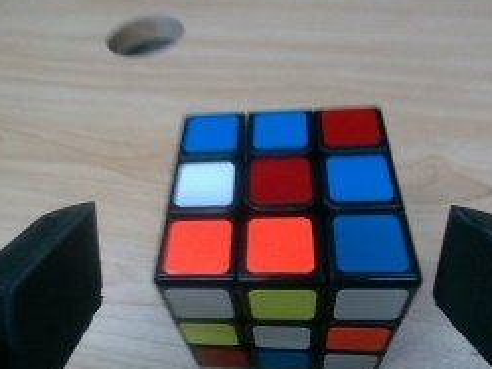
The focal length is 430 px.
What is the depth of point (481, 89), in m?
0.200
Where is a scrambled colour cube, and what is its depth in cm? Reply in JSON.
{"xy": [285, 239], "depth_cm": 8.1}
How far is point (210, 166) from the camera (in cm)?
11.0
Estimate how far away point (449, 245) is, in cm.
9.2
